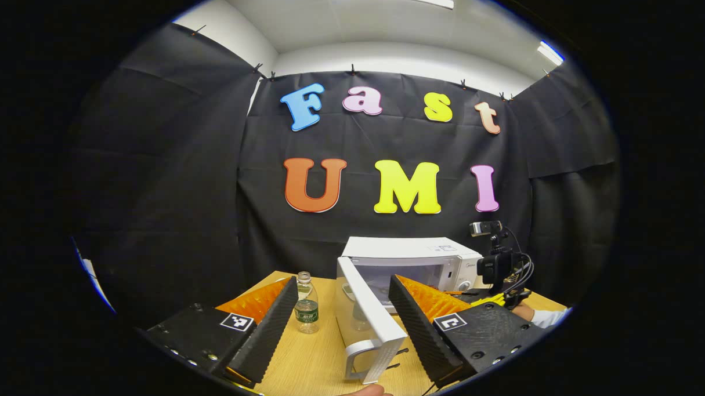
(1) is the point at [266, 226] behind the bottle at [306, 305] depth-wise
Solution: yep
(2) which one is more distant the point at [230, 310] or the point at [337, 191]
Solution: point at [337, 191]
(3) Which of the point at [438, 145] and the point at [339, 333] is at the greater distance from the camera?
Solution: point at [438, 145]
(4) What distance is the point at [432, 297] from the camera at? (Unit: m) No need to be exact. Just the number.
Solution: 0.10
(5) The bottle at [306, 305] from the point at [432, 297], distance? (Unit: m) No need to be exact. Just the number.
Solution: 0.36
